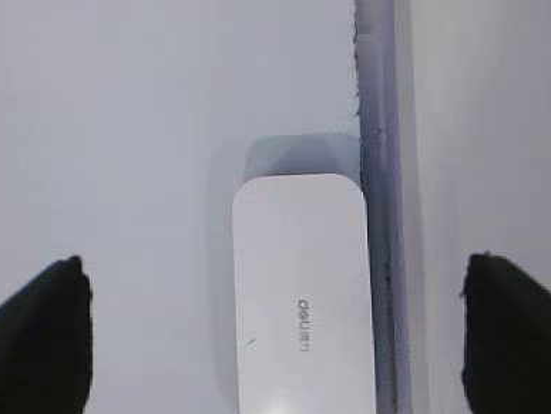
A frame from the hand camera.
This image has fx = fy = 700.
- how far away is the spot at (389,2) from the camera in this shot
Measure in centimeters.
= 34.9
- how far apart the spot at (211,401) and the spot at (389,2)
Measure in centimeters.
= 22.0
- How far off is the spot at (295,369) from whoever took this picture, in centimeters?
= 34.4
